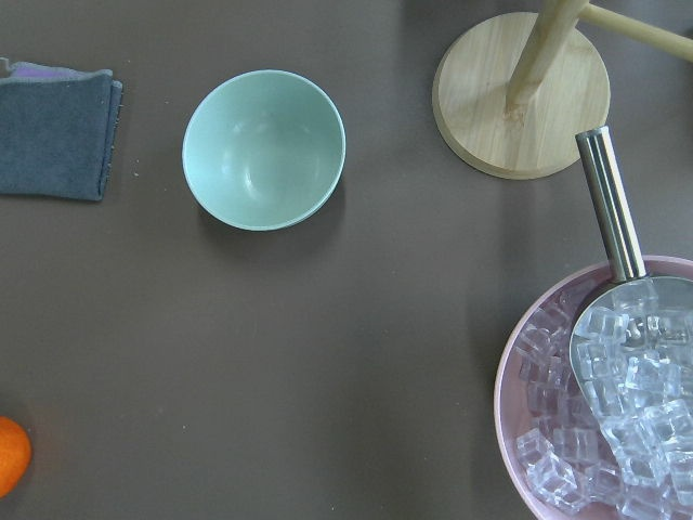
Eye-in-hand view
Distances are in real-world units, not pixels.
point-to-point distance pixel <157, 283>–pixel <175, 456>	153 millimeters
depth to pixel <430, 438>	414 millimeters
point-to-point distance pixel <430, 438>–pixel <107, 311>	308 millimeters
